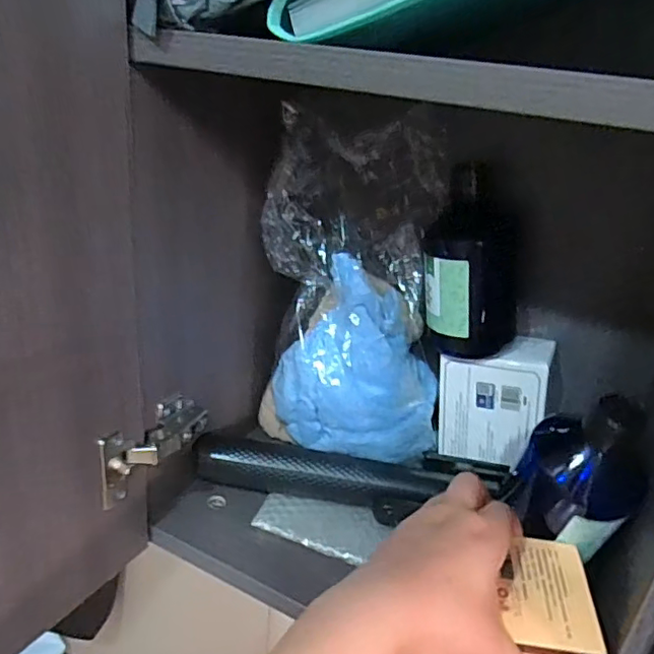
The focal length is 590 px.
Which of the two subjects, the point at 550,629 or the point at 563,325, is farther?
the point at 563,325

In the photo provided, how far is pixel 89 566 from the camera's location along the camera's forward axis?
1.393 ft

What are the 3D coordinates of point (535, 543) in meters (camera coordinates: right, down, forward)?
(0.138, 0.143, 0.387)

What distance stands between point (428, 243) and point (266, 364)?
0.206 metres

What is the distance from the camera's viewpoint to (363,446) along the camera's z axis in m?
0.510

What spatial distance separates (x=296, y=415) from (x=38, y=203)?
0.962 feet

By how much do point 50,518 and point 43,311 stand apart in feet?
0.477

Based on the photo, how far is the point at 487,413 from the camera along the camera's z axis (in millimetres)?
518

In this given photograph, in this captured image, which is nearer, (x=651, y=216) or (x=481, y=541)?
(x=481, y=541)

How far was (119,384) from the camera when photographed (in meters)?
0.394

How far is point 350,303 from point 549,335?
0.625 feet

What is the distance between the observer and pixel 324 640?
0.889 ft

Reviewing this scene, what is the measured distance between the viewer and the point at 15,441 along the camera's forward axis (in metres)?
0.334

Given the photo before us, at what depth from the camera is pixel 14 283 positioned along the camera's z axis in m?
0.302

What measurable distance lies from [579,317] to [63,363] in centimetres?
41.1

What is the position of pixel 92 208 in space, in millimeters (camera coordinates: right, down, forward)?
(-133, -67, 332)

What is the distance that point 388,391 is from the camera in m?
0.487

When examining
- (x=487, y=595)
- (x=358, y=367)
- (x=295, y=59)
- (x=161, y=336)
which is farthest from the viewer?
(x=358, y=367)

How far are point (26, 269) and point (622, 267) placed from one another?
433mm

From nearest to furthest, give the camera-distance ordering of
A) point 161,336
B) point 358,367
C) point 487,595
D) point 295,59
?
point 295,59 → point 487,595 → point 161,336 → point 358,367

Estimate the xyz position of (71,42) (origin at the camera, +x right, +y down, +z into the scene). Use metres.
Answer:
(-0.127, -0.142, 0.292)

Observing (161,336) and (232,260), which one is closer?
(161,336)

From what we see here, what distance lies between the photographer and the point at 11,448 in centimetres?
33.3
